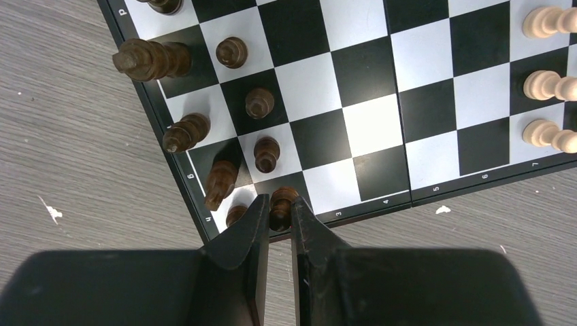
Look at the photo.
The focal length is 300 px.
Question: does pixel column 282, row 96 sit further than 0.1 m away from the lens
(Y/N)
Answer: Y

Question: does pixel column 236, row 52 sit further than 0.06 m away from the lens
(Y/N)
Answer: Y

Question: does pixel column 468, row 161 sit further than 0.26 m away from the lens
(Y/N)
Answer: N

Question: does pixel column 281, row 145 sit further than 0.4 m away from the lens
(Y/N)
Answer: N

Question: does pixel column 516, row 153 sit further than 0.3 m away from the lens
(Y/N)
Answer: N

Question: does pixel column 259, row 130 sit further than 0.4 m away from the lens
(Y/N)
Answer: N

